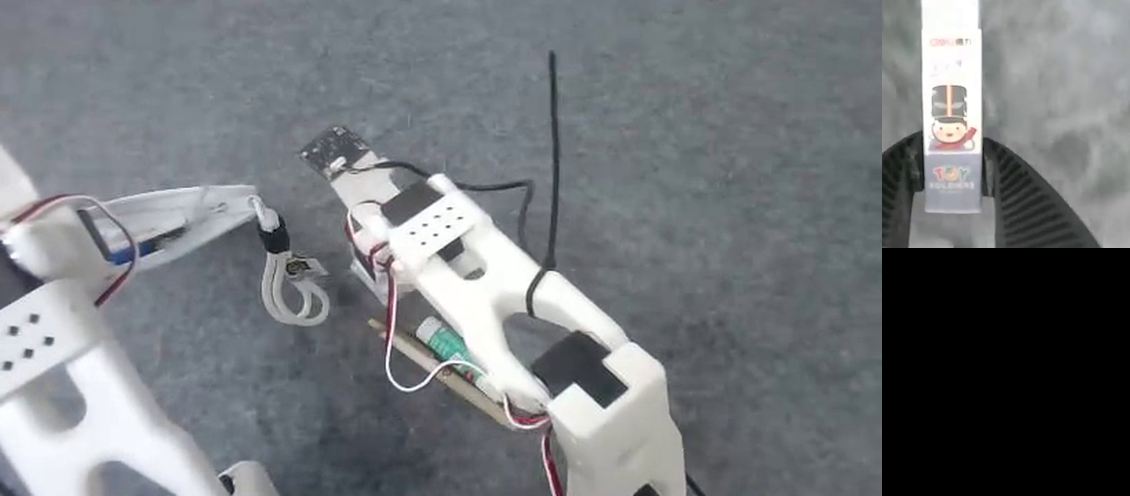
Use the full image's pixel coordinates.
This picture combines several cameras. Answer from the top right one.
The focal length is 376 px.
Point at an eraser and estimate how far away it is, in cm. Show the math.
Location: (950, 79)
Edges: (922, 105), (982, 104)
Span in pixels = √((982 - 922)² + (105 - 104)²) = 60 px
Physical span ≈ 1.8 cm
Depth = focal length · physical span / span in pixels = 376 · 1.8 / 60 = 11.3 cm
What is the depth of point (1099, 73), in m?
0.123
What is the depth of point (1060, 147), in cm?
13.0
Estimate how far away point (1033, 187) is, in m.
0.105
